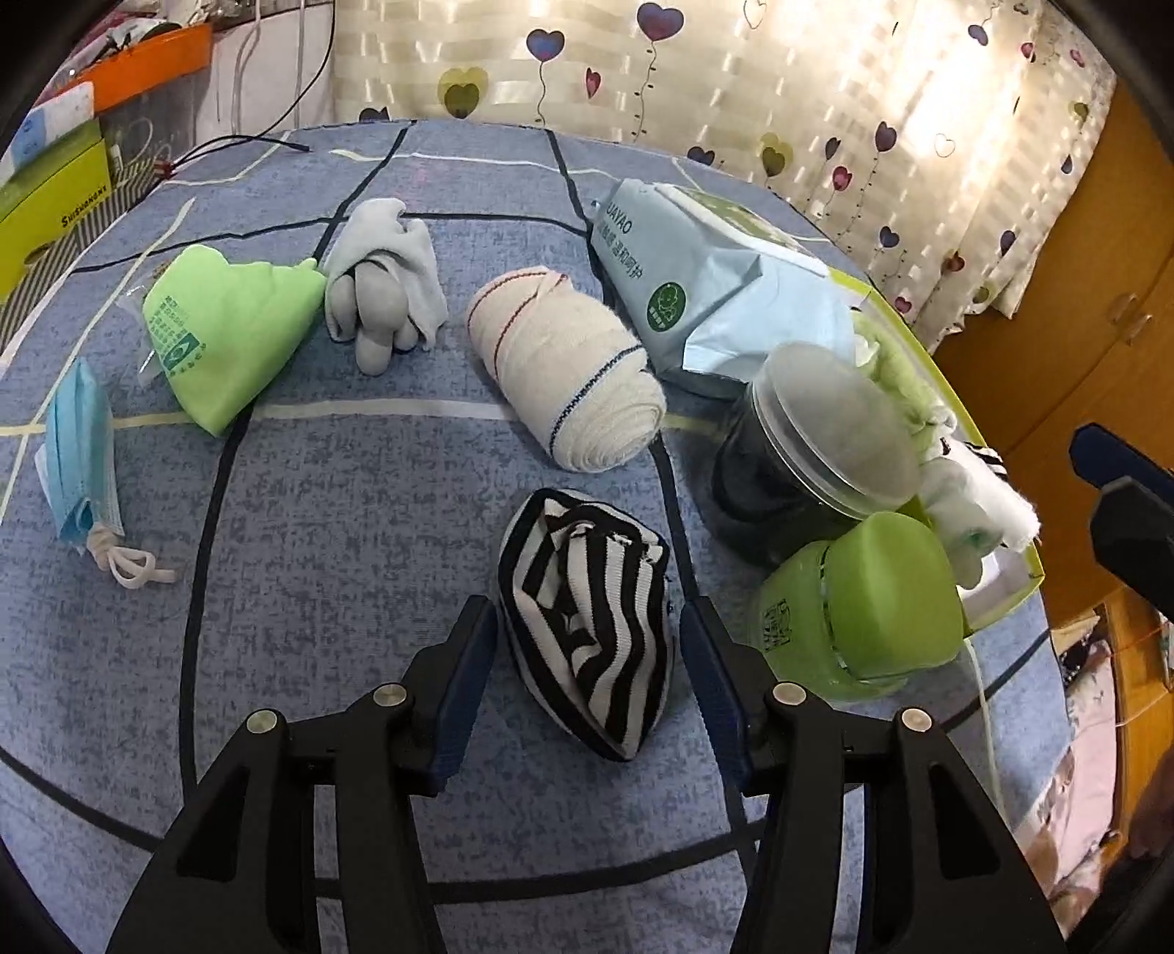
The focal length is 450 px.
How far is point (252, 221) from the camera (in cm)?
20.2
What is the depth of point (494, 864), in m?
0.088
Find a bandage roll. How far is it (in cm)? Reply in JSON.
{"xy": [566, 368], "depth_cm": 13.4}
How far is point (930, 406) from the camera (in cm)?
17.3
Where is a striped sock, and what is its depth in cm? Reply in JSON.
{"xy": [588, 624], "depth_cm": 10.8}
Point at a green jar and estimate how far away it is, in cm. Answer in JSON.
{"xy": [866, 610], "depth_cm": 9.4}
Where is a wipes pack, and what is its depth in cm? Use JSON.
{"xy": [705, 279], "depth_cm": 16.9}
